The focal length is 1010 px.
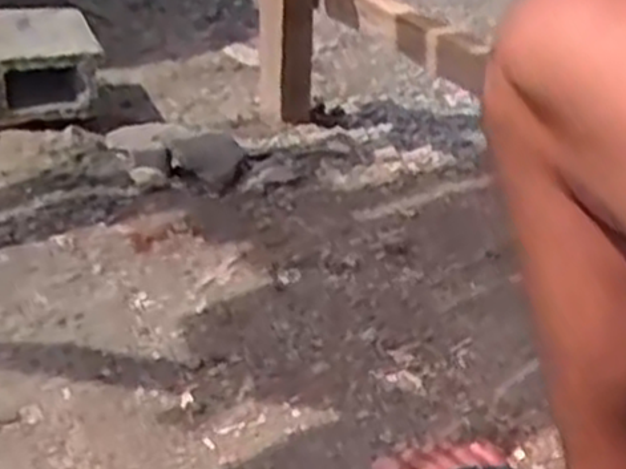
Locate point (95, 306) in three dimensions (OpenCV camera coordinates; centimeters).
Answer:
(-21.8, 7.2, 103.8)

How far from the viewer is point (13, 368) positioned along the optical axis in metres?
0.93

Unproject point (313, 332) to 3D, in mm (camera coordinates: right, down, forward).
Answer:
(1, 99, 1029)

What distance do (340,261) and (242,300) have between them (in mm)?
145

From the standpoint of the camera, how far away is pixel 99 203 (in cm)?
119.2

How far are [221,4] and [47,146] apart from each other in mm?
846

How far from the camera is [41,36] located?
139.1 cm

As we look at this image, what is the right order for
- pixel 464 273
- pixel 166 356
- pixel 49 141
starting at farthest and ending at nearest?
1. pixel 49 141
2. pixel 464 273
3. pixel 166 356

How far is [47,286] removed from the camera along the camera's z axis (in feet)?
3.47

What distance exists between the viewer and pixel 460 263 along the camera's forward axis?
1.17 meters

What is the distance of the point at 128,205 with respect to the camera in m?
1.20

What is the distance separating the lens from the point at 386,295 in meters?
1.11

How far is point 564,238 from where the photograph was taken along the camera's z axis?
56.6 cm

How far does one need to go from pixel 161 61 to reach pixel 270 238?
624 mm

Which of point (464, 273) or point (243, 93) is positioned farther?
point (243, 93)

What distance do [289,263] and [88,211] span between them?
237 millimetres

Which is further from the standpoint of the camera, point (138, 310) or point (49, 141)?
point (49, 141)

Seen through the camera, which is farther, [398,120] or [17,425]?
[398,120]

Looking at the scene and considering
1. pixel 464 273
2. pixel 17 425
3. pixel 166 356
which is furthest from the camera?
pixel 464 273

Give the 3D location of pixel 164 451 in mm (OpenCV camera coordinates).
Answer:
(-125, 183, 871)

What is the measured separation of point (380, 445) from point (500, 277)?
0.32m

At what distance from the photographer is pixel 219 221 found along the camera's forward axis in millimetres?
1206

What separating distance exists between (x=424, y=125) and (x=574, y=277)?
1019 mm
